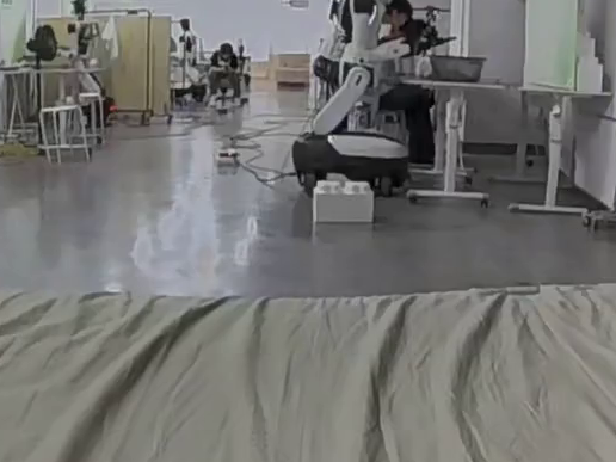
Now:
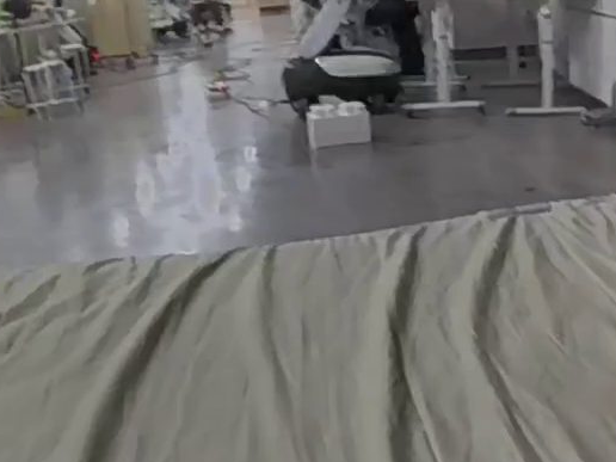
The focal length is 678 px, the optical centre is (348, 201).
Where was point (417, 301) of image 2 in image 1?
[400, 360]
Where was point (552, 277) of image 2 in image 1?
[533, 352]
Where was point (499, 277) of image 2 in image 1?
[482, 347]
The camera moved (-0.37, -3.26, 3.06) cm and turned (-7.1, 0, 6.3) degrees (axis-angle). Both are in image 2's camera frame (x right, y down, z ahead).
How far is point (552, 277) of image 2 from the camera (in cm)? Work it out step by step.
Match in image 1: (533, 352)
Lens distortion: too large to triangulate
Depth by eye ≈ 80.6 cm
